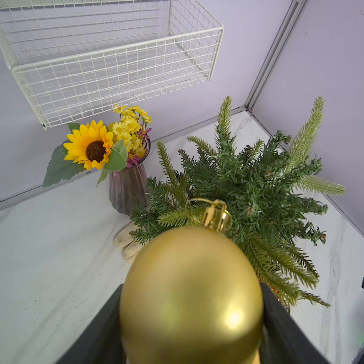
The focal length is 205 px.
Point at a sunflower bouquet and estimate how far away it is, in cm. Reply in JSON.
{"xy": [97, 146], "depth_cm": 33.0}
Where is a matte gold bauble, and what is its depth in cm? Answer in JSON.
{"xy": [191, 296], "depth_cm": 6.4}
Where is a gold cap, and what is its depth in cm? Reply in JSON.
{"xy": [215, 216], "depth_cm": 9.0}
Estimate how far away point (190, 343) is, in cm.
6.0
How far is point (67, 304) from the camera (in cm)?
41.6
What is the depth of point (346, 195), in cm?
68.2
